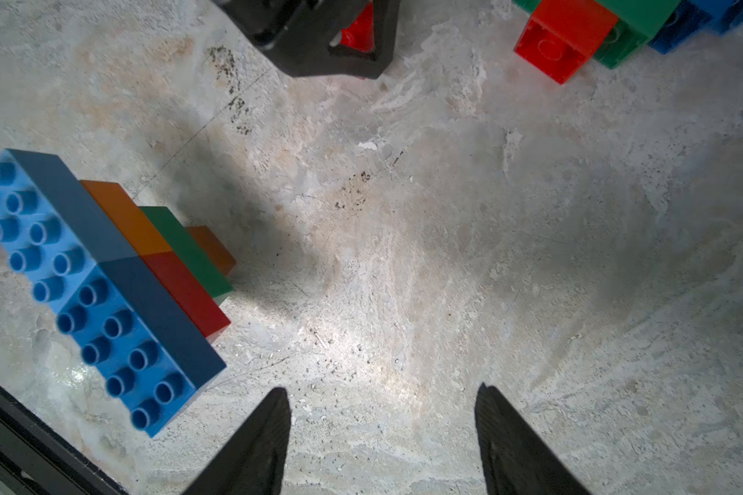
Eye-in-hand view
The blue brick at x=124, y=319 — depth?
12.5cm
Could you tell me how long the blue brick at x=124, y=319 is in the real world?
6.3cm
